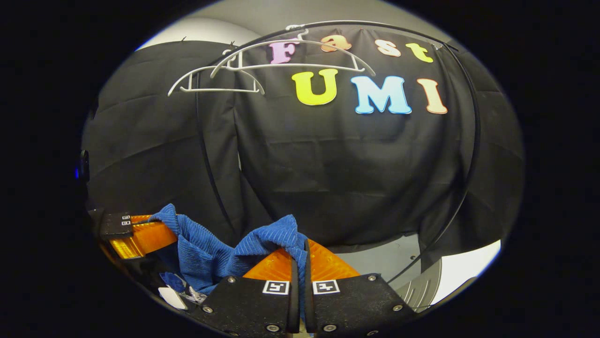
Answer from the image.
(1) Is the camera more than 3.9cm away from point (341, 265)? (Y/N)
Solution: Y
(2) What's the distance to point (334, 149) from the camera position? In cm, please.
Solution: 82.8
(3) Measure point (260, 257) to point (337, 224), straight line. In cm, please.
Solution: 91.6
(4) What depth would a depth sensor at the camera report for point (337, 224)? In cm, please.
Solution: 93.5
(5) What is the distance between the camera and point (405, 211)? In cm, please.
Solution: 84.7
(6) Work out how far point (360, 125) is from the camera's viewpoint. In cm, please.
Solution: 77.0
